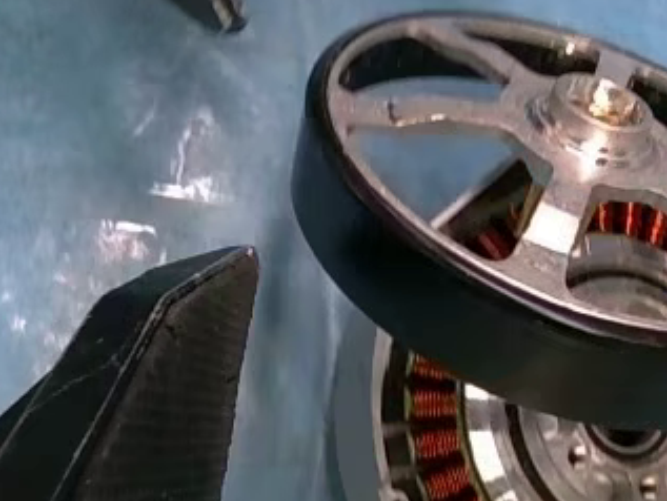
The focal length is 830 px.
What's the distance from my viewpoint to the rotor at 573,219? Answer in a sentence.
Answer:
The distance from the camera to the rotor at 573,219 is 10.0cm.
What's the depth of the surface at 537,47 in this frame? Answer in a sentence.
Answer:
The surface at 537,47 has a depth from the camera of 14.2cm.
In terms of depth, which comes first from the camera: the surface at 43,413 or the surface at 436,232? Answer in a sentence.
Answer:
Of the surface at 436,232 and the surface at 43,413, the one nearer the lens is the surface at 43,413.
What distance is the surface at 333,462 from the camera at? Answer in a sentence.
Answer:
The z-distance from the camera to the surface at 333,462 is 15.1cm.
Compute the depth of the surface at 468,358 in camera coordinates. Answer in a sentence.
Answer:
The scene depth at the surface at 468,358 is 9.9cm.
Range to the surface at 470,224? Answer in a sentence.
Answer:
From where the picture was taken, the surface at 470,224 is about 11.6cm away.
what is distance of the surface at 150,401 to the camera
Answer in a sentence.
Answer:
The range from the camera to the surface at 150,401 is 7.6cm.
